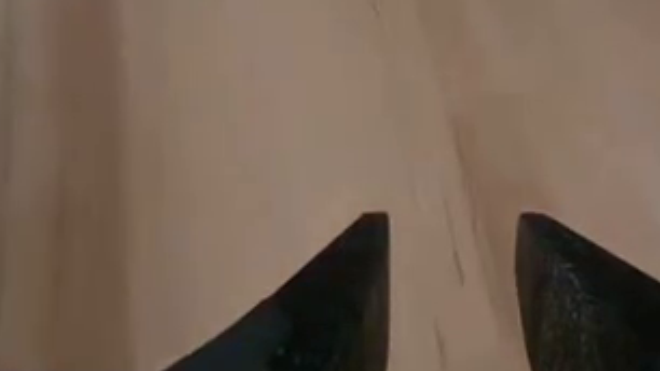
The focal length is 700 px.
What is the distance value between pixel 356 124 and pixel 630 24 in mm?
90

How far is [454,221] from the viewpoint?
197 millimetres

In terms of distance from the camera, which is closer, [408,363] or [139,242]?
[408,363]

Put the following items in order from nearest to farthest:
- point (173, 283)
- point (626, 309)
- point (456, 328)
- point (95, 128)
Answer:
point (626, 309), point (456, 328), point (173, 283), point (95, 128)

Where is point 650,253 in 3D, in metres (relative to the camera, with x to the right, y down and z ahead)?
(0.084, 0.018, 0.177)

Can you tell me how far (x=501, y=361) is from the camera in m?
0.18

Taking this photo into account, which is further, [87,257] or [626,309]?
[87,257]

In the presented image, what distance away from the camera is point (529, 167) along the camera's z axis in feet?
0.64

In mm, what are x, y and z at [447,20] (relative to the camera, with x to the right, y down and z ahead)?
(39, -54, 223)

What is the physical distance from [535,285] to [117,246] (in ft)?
0.54

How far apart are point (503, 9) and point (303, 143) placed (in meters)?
0.08

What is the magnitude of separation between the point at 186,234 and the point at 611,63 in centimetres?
13.9

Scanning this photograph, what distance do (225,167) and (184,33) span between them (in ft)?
0.20

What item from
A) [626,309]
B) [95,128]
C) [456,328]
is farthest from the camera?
[95,128]

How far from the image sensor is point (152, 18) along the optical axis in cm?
26.2

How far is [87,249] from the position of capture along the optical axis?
0.23 metres

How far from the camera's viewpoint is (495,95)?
0.682 feet

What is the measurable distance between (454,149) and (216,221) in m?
0.08

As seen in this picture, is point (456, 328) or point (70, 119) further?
point (70, 119)

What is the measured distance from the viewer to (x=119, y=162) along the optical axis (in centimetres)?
24.0

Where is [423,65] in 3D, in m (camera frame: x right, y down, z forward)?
(0.030, -0.038, 0.220)

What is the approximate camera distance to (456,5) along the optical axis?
225 millimetres

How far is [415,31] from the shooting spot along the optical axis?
22.6cm
